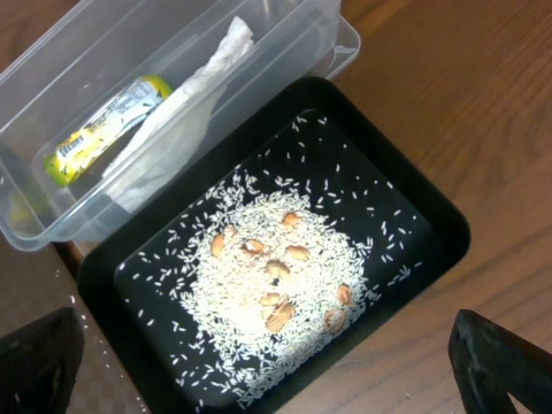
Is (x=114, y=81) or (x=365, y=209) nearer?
(x=365, y=209)

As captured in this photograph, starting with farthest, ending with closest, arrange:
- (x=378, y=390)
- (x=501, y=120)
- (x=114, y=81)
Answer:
(x=114, y=81) > (x=501, y=120) > (x=378, y=390)

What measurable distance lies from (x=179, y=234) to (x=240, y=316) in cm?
9.1

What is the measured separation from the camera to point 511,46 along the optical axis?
32.9 centimetres

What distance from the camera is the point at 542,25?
329 mm

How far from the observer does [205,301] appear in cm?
32.0

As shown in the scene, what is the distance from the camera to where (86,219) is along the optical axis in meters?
0.272

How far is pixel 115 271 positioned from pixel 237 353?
0.433 ft

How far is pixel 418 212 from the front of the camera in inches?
12.24

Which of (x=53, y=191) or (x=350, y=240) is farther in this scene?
(x=53, y=191)

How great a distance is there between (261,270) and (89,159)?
0.187 meters

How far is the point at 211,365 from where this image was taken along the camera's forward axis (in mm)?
311

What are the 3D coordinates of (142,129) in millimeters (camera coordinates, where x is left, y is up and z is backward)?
(118, 68, -322)

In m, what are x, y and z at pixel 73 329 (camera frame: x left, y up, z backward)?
(0.050, -0.030, -0.090)

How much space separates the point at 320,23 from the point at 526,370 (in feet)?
0.951

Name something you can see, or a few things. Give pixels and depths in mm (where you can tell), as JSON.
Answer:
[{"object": "clear tub", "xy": [0, 127]}, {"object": "white napkin", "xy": [189, 104], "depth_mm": 274}, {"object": "green-yellow wrapper", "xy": [109, 127], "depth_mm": 333}]

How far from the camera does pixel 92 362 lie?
0.326 m

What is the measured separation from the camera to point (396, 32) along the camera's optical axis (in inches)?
13.63
